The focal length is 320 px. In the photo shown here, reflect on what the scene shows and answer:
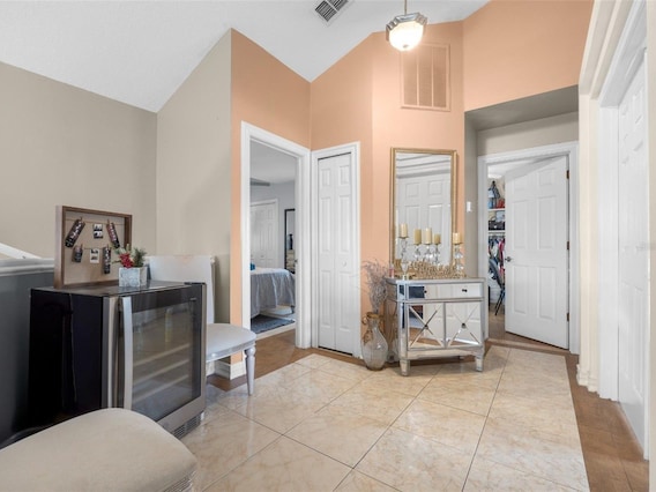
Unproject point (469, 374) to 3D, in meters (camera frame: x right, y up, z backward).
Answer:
(1.16, -1.07, -2.75)

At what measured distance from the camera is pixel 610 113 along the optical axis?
7.71 feet

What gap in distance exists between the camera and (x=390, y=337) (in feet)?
10.1

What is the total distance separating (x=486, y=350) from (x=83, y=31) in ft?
14.8

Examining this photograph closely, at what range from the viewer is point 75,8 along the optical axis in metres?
2.25

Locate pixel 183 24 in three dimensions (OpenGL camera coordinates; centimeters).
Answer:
(-119, 181, -260)

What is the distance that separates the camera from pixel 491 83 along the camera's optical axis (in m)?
3.22

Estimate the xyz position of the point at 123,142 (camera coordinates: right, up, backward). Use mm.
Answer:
(-2076, 1044, -3172)

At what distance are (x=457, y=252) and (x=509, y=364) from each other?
3.56 feet

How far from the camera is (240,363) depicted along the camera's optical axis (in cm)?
268

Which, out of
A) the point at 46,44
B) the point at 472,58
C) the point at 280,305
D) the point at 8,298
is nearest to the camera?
the point at 8,298

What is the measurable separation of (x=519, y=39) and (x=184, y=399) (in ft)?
12.9

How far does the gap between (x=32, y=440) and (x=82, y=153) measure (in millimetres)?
2850

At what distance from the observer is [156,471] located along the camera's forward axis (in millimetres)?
833

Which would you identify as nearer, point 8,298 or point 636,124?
point 8,298

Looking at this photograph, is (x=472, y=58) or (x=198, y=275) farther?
(x=472, y=58)

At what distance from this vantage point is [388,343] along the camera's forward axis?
10.1 ft

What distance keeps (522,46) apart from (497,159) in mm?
1108

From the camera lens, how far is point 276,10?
106 inches

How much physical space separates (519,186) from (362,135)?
2.04 meters

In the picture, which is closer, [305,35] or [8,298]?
[8,298]

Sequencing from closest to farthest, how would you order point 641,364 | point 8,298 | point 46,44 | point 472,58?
1. point 8,298
2. point 641,364
3. point 46,44
4. point 472,58

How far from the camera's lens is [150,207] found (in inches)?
130
